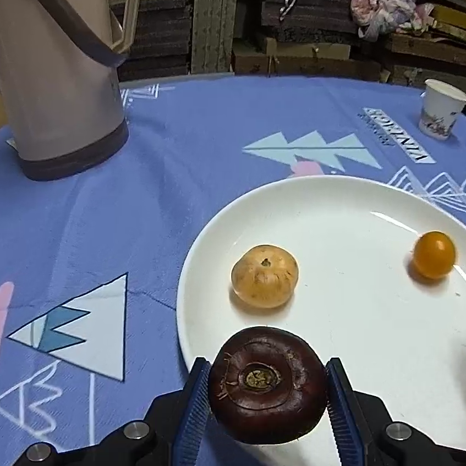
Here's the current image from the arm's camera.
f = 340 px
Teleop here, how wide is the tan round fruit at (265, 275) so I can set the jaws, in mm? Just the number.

42

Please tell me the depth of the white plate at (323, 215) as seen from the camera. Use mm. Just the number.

287

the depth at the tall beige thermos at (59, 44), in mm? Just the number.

226

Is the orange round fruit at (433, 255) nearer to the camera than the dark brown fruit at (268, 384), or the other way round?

dark brown fruit

